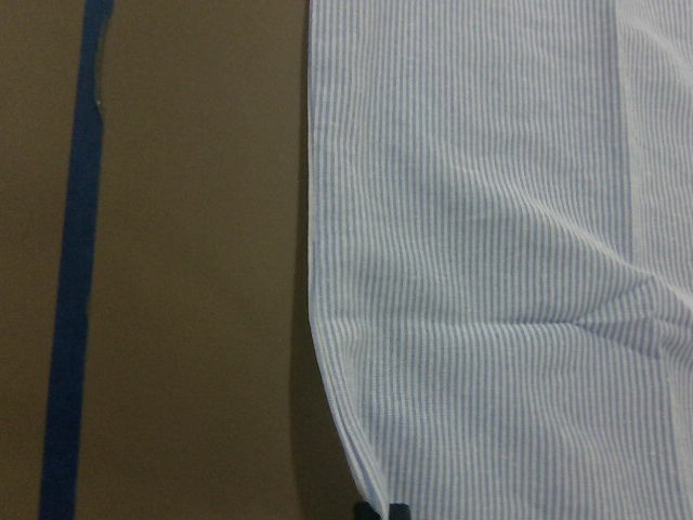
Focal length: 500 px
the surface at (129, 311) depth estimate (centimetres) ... 17
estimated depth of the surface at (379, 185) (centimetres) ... 20
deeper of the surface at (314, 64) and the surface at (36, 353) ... surface at (314, 64)
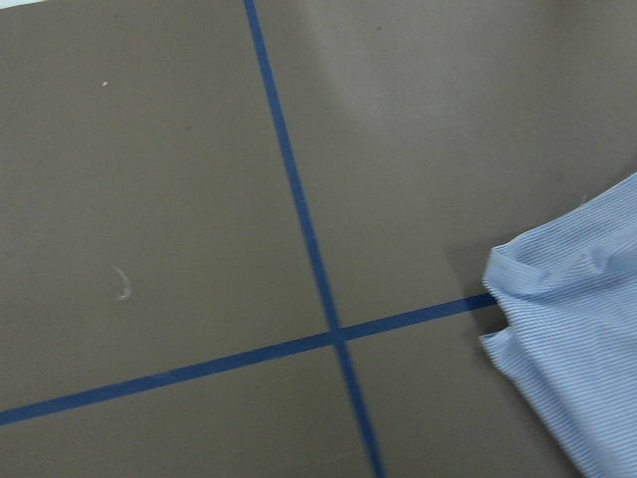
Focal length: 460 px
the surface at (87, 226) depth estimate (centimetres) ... 39
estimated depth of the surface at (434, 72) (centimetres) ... 44
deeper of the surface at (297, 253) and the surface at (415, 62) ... surface at (415, 62)
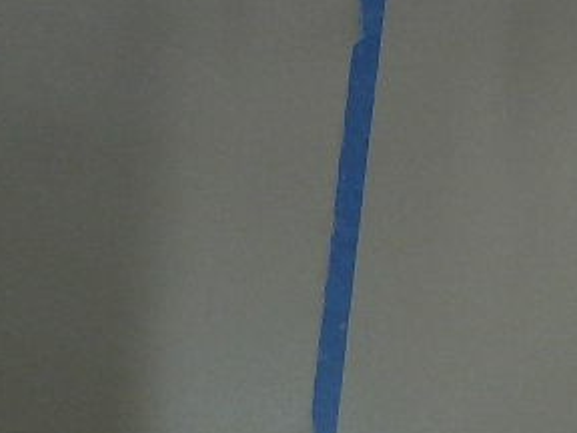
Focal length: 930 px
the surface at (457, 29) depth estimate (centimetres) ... 33
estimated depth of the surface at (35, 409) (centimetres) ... 34
